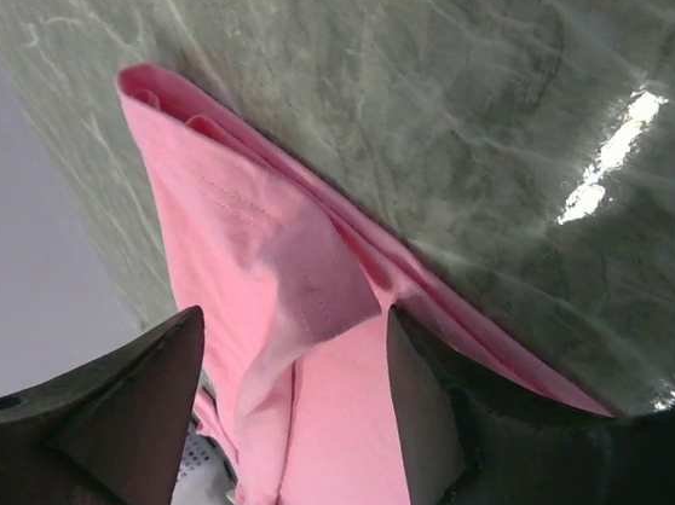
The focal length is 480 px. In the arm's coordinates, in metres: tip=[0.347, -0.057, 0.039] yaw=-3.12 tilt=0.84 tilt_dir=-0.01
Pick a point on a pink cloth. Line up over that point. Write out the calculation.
Pink cloth: pixel (294, 278)
Going straight down, the gripper lands at: (293, 319)
Gap right in the picture ≈ -0.004 m
Gap up in the picture ≈ 0.014 m
Picture right, in the arm's axes = (cos(yaw), sin(yaw)) = (cos(-3.12), sin(-3.12)) = (-1.000, -0.022)
Picture up, in the arm's axes = (-sin(yaw), cos(yaw)) = (0.022, -1.000)
Move = gap right × picture right + gap up × picture up = -0.004 × (-1.000, -0.022) + 0.014 × (0.022, -1.000) = (0.004, -0.014) m
Goal = tip + move = (0.347, -0.057) + (0.004, -0.014) = (0.351, -0.071) m
Distance to move = √(0.004² + (-0.014)²) = 0.015 m
Lined up before the move (within 0.02 m)? 0.015 < 0.02, so yes
